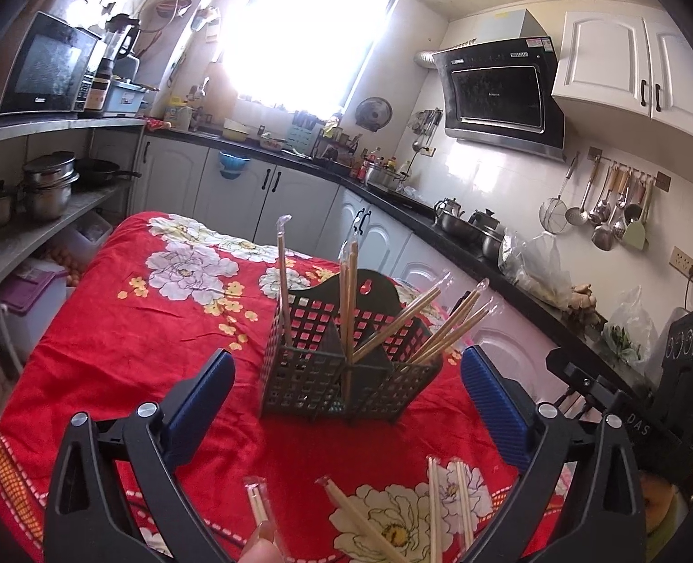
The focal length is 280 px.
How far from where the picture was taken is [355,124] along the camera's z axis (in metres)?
1.98

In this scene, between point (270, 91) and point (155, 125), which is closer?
point (155, 125)

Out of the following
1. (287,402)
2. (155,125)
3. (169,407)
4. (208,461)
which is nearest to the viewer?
(169,407)

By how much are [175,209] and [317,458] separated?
1.62 m

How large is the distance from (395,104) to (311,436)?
7.956ft

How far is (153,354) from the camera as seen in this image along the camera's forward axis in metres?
0.25

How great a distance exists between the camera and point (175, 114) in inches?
53.32

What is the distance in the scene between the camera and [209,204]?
4.732ft

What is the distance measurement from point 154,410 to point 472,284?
0.78 meters

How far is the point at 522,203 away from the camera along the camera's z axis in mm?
1119

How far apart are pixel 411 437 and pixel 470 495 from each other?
0.372ft

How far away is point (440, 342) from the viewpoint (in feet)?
0.92

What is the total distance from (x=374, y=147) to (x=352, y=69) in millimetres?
738

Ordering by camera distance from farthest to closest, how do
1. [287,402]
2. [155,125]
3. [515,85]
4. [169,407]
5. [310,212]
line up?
1. [310,212]
2. [155,125]
3. [515,85]
4. [287,402]
5. [169,407]

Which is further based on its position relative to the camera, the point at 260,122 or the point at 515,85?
the point at 260,122

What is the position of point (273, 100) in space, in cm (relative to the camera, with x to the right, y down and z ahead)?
(-55.6, -138.2, 175.0)

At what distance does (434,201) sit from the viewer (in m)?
1.71

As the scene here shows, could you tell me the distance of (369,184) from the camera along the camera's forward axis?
58.88 inches

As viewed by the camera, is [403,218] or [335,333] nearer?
[335,333]

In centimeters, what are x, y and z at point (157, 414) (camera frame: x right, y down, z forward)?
(-5.6, 4.0, 6.2)

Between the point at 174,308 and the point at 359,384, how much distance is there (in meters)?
0.27

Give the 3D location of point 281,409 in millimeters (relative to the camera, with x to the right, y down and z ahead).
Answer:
(-68, 136, 268)

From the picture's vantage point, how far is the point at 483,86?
1100 millimetres
